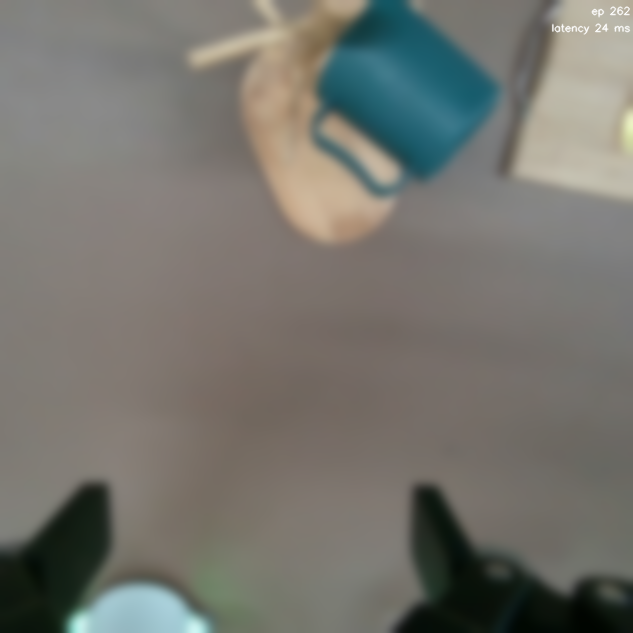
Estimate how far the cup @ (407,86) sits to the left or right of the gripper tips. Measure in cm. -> 8 cm to the right
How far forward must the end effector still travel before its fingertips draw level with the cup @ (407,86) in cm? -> 16 cm
